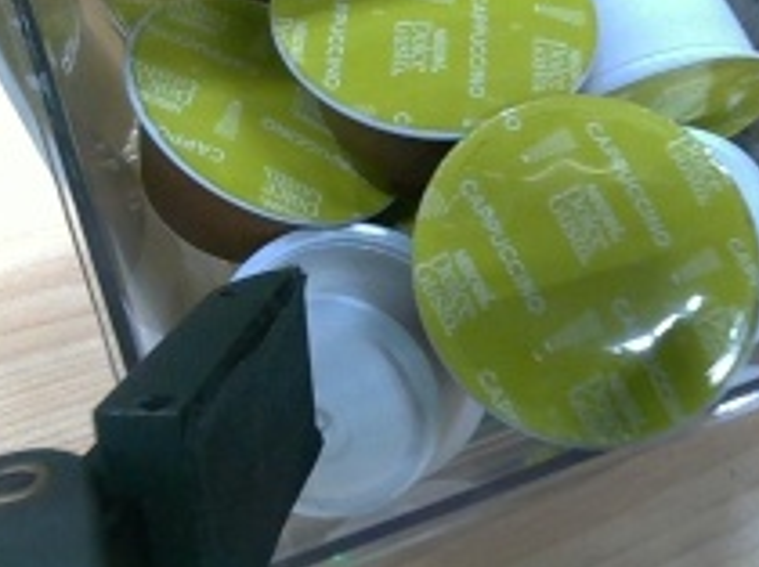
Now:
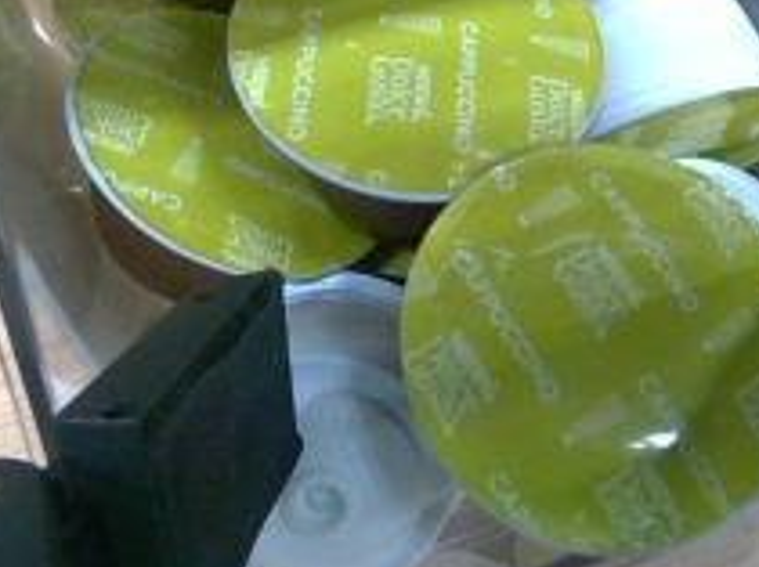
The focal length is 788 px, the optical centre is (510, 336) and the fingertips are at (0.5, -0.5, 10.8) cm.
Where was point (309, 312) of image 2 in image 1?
[333, 255]
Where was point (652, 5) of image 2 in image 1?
out of view
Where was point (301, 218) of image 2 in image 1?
[328, 174]
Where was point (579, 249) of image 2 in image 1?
[571, 186]
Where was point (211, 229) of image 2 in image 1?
[250, 178]
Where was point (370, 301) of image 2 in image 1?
[386, 251]
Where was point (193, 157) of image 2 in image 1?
[234, 117]
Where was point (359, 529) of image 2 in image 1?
[361, 457]
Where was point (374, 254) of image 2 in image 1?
[391, 209]
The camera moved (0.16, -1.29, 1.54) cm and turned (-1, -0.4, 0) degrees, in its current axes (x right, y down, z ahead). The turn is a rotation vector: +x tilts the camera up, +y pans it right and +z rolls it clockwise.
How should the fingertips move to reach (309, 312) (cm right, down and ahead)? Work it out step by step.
In image 1: (333, 255)
Lens distortion: small
Without the rotation = (333, 255) rotated by (1, 0.4, 0) degrees = (338, 241)
Shift in y = 241 − 312 = -71 px
Pixels from centre = 241 − 336 = -95 px
Depth = (focal length × move down − pixels from centre × move ahead) ÷ shift = (788 × (-1.29) − (-95) × 1.54) ÷ (-71) = (-1016.52 − (-146.3)) ÷ (-71) = -870.22 ÷ (-71) = 12.3 cm
Right of the camera = (x − centre x) × depth ÷ focal length = (309 − 510) × 12.3 ÷ 788 = -3.1 cm
Down from the camera = (y − centre y) × depth ÷ focal length = (312 − 336) × 12.3 ÷ 788 = -0.4 cm
From the fingertips = (right, down, depth) − fingertips = (-3.1, -0.4, 12.3) − (0.5, -0.5, 10.8) = (-3.6, 0.1, 1.5) cm
Is that point where the fingertips would close? maybe
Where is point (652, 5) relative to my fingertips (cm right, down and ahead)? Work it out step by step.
In image 1: out of view, so can't triangulate
Estimated depth ≈ 12.5 cm
Right of the camera = (x − centre x) × depth ÷ focal length = (652 − 510) × 12.5 ÷ 788 = 2.3 cm
Down from the camera = (y − centre y) × depth ÷ focal length = (5 − 336) × 12.5 ÷ 788 = -5.3 cm
From the fingertips = (right, down, depth) − fingertips = (2.3, -5.3, 12.5) − (0.5, -0.5, 10.8) = (1.8, -4.8, 1.7) cm
Is that point where the fingertips would close? no
